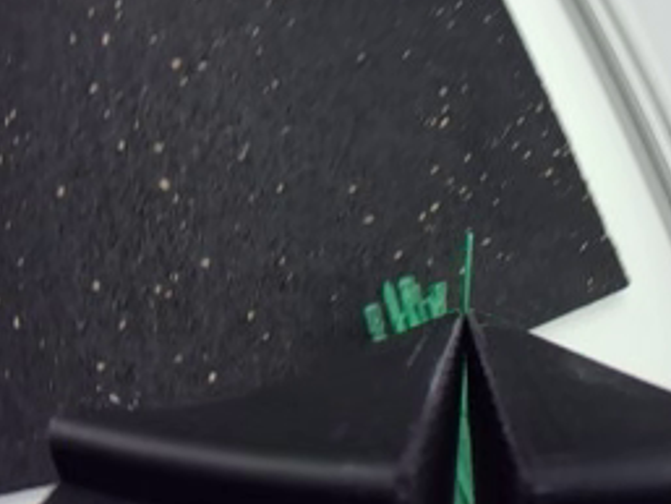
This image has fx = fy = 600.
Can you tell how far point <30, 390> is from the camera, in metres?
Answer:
Approximately 0.326 metres.
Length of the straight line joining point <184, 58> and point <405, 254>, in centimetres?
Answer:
Approximately 21.2 centimetres.
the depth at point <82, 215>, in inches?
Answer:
Approximately 14.2 inches.
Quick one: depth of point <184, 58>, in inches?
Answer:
Approximately 16.0 inches.
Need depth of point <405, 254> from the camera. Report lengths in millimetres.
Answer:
Approximately 408 millimetres.
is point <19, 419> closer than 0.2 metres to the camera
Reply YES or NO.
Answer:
NO.
